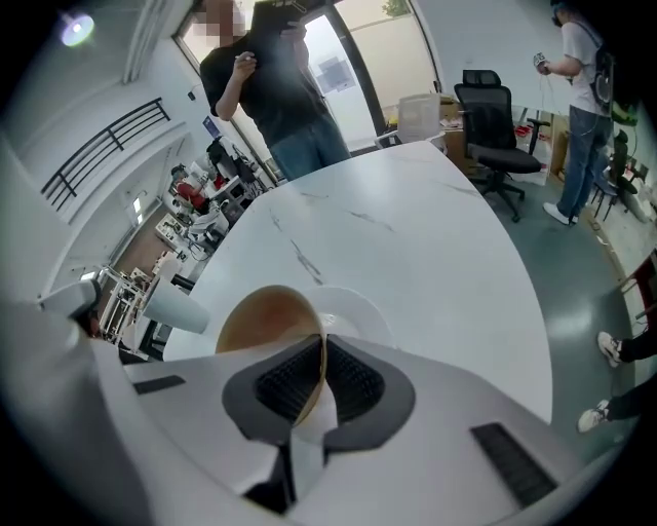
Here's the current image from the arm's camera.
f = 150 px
<question>Depth of the spot at pixel (286, 171) from the viewer?
1) 492 mm
2) 788 mm</question>
<answer>2)</answer>
<question>Based on this photo, what's the distance between the white saucer at (353, 306) and the spot at pixel (364, 146)?
1) 4977 mm
2) 8358 mm
3) 1765 mm
4) 2964 mm</question>
<answer>4)</answer>
<question>depth of the white saucer at (353, 306)
1) 20 mm
2) 166 mm
3) 40 mm
4) 82 mm</question>
<answer>2)</answer>
<question>For this image, determine the depth of the spot at pixel (217, 192).
1) 2306 mm
2) 4657 mm</question>
<answer>1)</answer>
<question>Find which of the spot at pixel (364, 146) and the spot at pixel (263, 271) lies farther from the camera.
1) the spot at pixel (364, 146)
2) the spot at pixel (263, 271)</question>
<answer>1)</answer>
<question>Camera distance of the spot at pixel (330, 264)?
1) 219 mm
2) 100 mm</question>
<answer>1)</answer>
